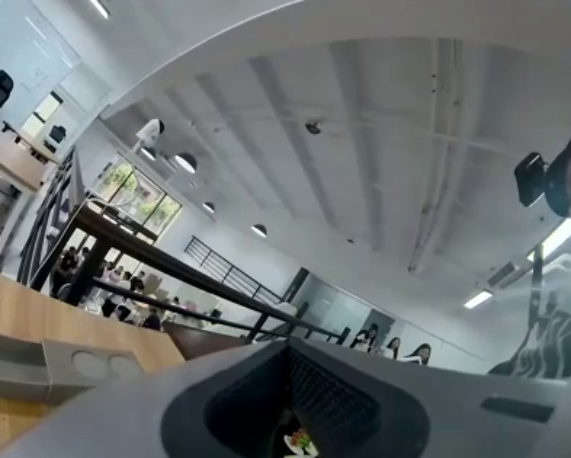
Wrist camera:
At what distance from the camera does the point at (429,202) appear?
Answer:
287.7 cm, roughly.
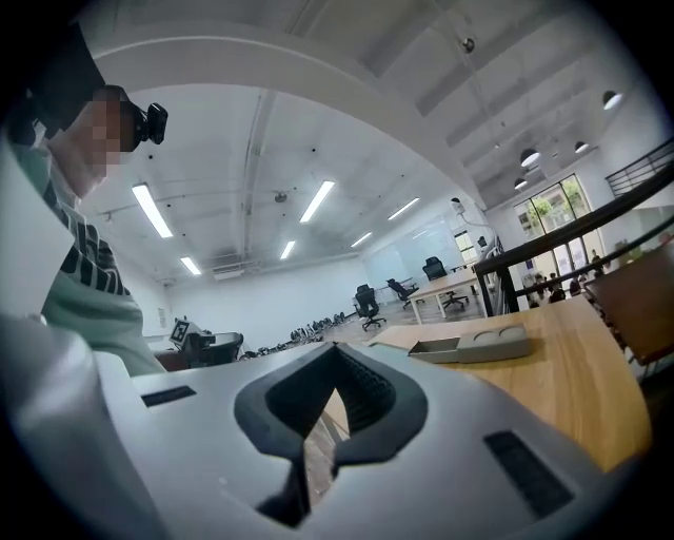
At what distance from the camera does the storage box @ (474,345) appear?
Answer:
40.0 cm, roughly.
